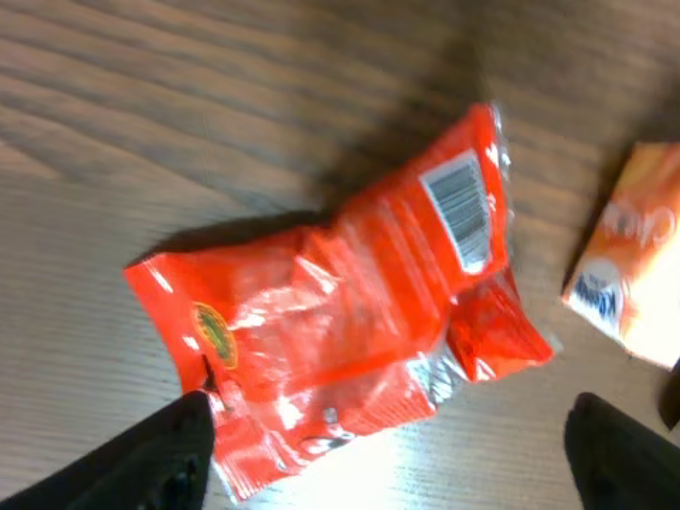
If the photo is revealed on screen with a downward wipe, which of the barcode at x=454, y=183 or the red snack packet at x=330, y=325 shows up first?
the barcode
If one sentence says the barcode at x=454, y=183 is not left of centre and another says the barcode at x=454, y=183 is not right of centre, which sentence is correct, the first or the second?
the first
